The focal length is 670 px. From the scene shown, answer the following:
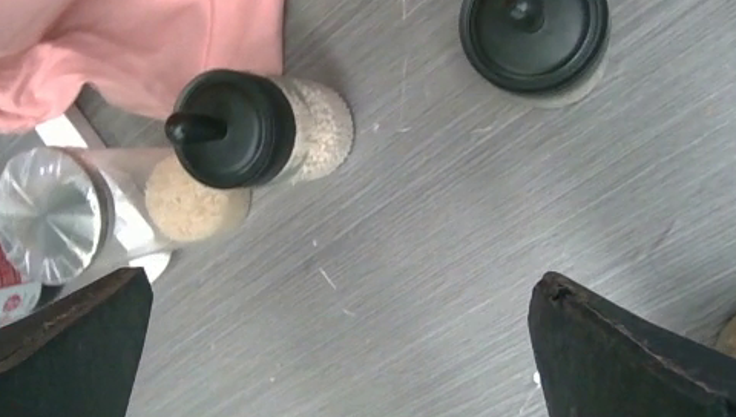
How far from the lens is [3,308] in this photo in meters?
0.463

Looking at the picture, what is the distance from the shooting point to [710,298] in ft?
1.204

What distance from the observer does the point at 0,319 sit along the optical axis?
0.468m

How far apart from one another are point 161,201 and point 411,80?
0.166 m

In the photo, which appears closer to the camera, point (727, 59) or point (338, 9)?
point (727, 59)

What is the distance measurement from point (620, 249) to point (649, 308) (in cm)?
3.7

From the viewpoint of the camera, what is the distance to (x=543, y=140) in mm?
387

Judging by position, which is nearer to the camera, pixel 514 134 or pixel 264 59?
pixel 514 134

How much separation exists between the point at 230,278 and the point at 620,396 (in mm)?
389

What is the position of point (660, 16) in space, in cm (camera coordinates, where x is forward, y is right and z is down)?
(36.1, 15.8, -10.4)

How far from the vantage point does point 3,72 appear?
0.408 meters

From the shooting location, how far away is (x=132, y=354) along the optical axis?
0.138m

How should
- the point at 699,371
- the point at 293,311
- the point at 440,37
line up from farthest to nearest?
the point at 293,311 > the point at 440,37 > the point at 699,371

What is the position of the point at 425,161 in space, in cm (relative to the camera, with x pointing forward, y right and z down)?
(41.1, 3.5, -2.9)

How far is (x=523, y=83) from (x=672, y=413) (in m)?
0.216

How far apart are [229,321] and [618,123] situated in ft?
0.940

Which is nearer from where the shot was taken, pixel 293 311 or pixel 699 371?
pixel 699 371

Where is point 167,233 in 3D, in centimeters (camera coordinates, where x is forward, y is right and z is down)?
(38.2, -11.6, 1.5)

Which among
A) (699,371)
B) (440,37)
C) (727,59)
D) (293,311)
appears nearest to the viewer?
(699,371)

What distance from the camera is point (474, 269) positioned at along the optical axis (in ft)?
1.338

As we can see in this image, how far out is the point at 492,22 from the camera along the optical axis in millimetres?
281

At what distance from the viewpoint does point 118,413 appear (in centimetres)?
13.0

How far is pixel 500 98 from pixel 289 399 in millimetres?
246
